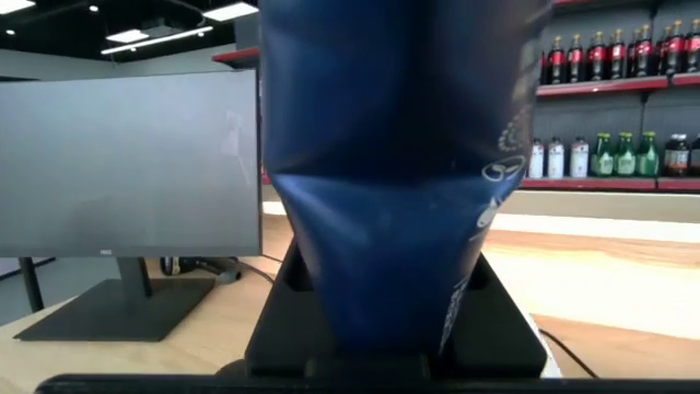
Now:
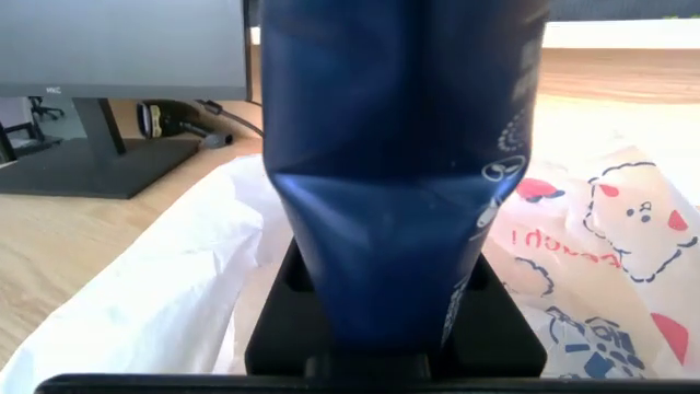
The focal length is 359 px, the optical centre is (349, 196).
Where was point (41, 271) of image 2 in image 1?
out of view
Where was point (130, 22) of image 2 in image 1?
[172, 202]
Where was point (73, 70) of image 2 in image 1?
[122, 235]
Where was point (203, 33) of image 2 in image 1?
[227, 210]
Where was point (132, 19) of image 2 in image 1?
[174, 199]
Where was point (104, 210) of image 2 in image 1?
[138, 353]
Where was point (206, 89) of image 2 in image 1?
[225, 247]
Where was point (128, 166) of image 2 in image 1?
[156, 308]
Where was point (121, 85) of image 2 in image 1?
[160, 247]
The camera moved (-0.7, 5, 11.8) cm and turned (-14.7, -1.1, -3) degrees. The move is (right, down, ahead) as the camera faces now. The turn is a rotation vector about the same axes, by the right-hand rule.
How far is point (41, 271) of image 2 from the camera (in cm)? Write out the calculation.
In image 1: out of view, so can't triangulate
Estimated depth ≈ 29.8 cm
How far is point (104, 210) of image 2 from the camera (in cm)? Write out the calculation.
In image 1: (138, 353)
Lens distortion: small
Corrected for the turn = (138, 353) rotated by (14.7, 1.1, 3) degrees = (156, 241)
Shift in x = 156 - 104 = 52 px
Pixels from centre = 156 - 349 = -193 px
Depth = (focal length * move right - pixels from centre * move ahead) / shift = (359 * (-0.7) - (-193) * 11.8) / 52 = (-251.3 - (-2277.4)) / 52 = 2026.1 / 52 = 39.0 cm
